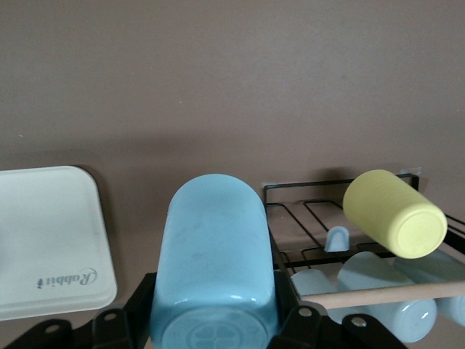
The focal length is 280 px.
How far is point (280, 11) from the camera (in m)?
0.35
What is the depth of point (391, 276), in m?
0.32
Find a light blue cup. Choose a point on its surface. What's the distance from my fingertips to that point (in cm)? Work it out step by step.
Where the fingertips would meet: pixel (217, 284), depth ≈ 16.4 cm
Light blue cup: pixel (215, 301), depth ≈ 11.7 cm
Ahead = object depth - fingertip depth = 11.7 - 16.4 = -4.7 cm
Right of the fingertips ≈ 0.2 cm
Down from the fingertips ≈ -1.1 cm
Distance = √(ahead² + right² + down²) = √((-4.7)² + 0.2² + (-1.1)²) = 4.8 cm
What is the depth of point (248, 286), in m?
0.12
